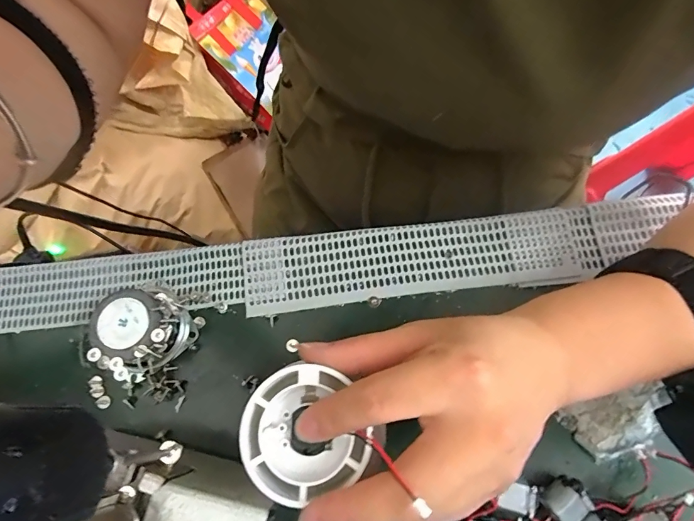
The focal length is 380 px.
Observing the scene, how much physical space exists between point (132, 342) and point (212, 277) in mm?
65

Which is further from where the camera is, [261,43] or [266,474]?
[261,43]

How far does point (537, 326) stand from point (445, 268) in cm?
9.0

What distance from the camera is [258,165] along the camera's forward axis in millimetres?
1079

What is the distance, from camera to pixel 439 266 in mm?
265

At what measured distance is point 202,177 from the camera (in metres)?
0.888

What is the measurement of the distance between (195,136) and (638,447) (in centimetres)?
94.9

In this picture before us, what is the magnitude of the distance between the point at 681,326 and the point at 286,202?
13.30 inches

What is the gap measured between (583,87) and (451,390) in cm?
15.4

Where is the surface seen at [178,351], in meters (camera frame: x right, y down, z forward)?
(-0.112, 0.060, 0.249)

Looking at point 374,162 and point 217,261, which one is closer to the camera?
point 217,261

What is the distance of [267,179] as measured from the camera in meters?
0.435

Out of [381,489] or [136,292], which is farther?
[136,292]

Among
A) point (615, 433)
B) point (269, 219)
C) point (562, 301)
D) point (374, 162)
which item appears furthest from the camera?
point (269, 219)

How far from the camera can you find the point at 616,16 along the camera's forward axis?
0.536 ft

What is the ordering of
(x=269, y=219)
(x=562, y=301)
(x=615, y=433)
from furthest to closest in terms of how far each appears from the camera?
(x=269, y=219) > (x=615, y=433) > (x=562, y=301)

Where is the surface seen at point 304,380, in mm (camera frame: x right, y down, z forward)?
(-18, 51, 162)

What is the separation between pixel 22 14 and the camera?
6.13 inches

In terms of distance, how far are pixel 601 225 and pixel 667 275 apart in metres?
0.086

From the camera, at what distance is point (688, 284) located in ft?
0.615

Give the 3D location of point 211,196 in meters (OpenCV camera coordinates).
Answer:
(-0.319, -0.150, 0.899)

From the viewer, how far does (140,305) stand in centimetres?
23.2

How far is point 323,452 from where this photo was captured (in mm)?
161
